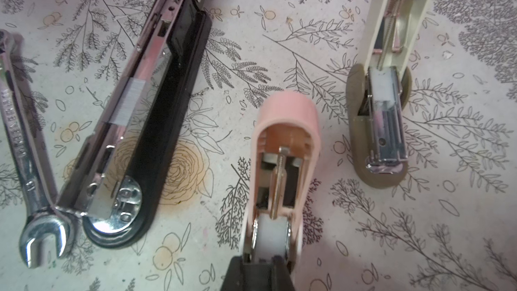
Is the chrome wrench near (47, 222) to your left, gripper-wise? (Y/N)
Y.
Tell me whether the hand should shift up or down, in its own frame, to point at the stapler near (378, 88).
Up.
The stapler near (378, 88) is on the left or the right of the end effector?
Right.
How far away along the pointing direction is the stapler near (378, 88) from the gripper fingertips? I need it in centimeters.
6.3 centimeters.
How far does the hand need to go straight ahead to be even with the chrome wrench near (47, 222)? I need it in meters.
0.032 meters.
